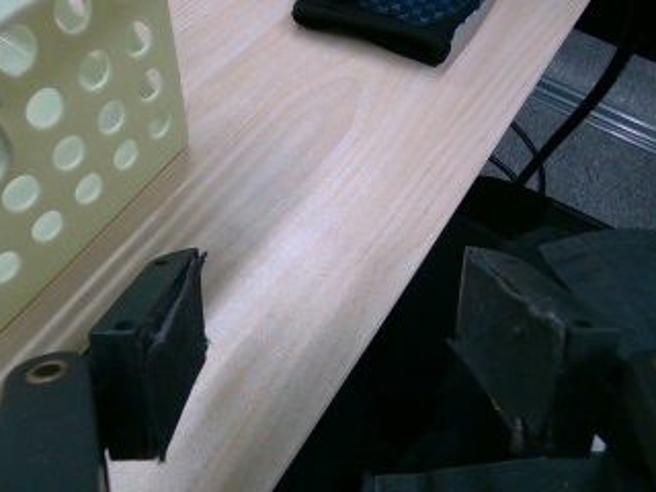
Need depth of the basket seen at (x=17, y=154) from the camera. It's about 3.6 in away.
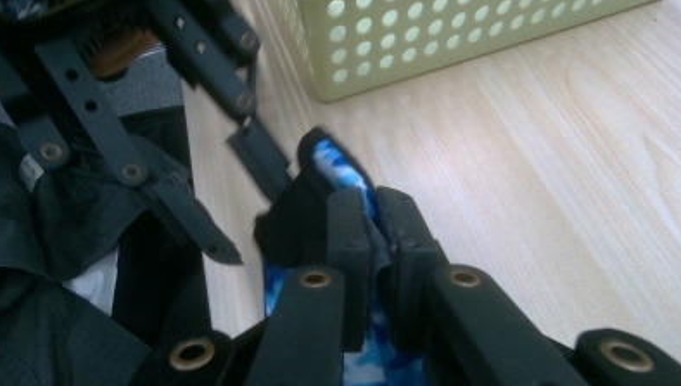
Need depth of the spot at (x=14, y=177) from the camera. It's about 11.9 in away.
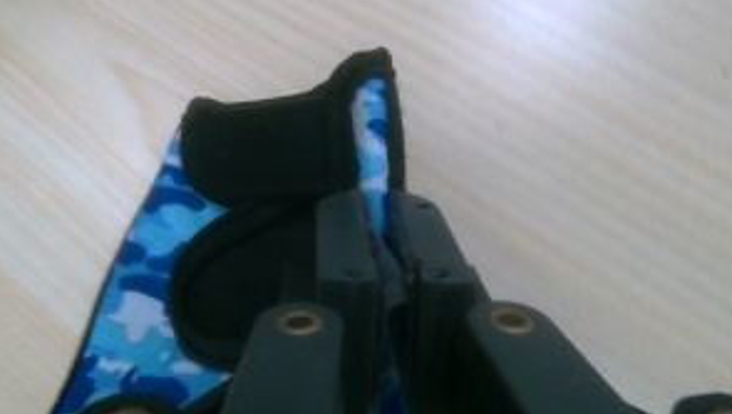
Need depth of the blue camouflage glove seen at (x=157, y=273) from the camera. It's about 5.1 in away.
